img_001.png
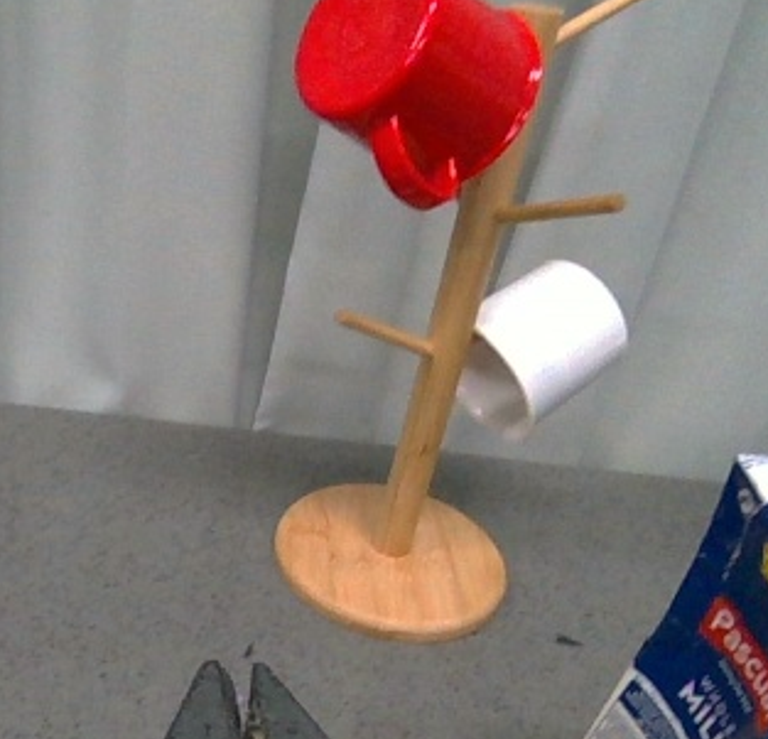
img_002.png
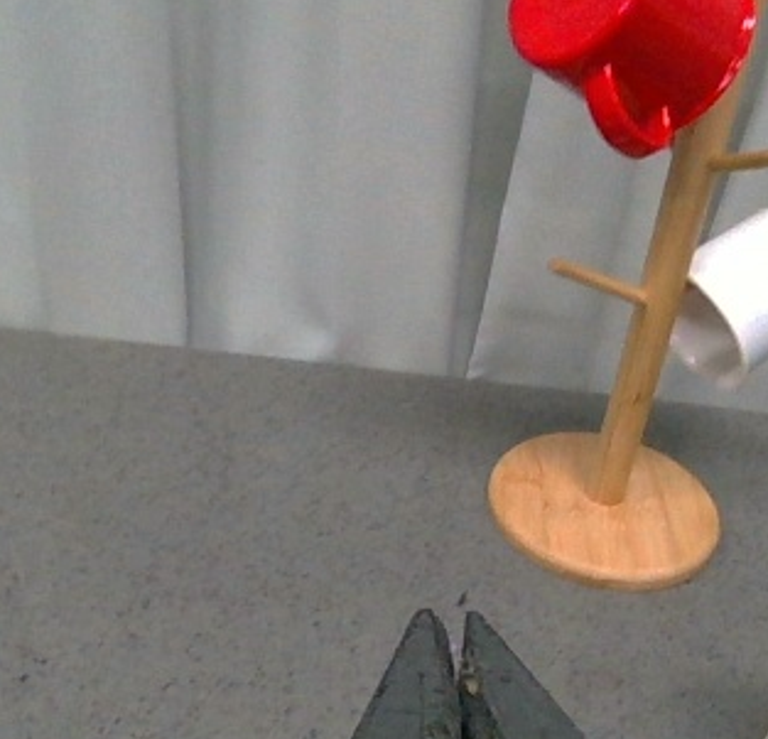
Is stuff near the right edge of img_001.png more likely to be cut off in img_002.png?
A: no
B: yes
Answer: B: yes
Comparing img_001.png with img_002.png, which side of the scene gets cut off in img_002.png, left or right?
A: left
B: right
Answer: B: right
